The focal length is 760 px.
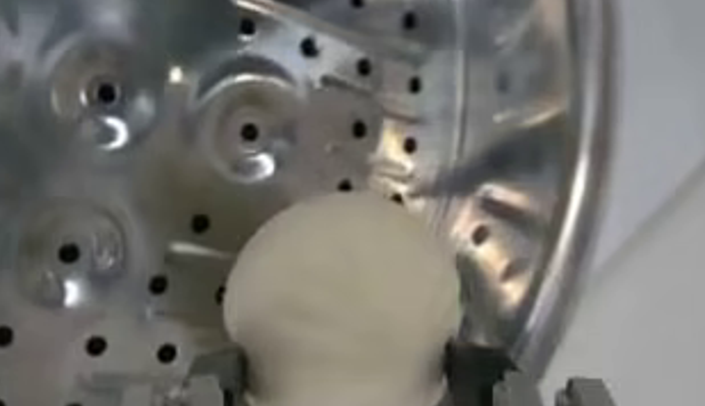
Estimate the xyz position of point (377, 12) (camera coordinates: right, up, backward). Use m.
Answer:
(0.009, 0.071, -0.282)

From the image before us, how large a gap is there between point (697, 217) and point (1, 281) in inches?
20.30

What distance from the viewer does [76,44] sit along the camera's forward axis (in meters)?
0.23

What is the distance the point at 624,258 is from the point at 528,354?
348 millimetres

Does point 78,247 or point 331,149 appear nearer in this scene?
point 78,247

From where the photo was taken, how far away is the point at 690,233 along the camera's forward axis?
0.57m

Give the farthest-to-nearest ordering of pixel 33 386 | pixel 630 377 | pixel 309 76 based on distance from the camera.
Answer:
pixel 630 377, pixel 309 76, pixel 33 386

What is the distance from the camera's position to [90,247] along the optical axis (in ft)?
0.77

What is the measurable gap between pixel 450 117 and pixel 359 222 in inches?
3.03

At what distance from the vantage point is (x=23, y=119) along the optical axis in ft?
0.73

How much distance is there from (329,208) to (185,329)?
0.06 m

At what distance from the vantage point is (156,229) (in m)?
0.25

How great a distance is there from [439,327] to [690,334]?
32.7 cm

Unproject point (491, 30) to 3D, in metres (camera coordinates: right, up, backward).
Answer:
(0.051, 0.064, -0.281)

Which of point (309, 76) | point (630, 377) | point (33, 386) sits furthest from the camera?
point (630, 377)

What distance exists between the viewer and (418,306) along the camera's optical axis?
236 millimetres

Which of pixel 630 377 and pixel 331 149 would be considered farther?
pixel 630 377

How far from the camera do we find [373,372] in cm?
23.0

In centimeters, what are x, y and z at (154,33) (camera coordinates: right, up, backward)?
(-6.4, 5.5, -23.9)

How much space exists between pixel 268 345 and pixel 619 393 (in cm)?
32.4

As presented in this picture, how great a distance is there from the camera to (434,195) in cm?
29.3

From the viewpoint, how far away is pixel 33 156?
0.23m
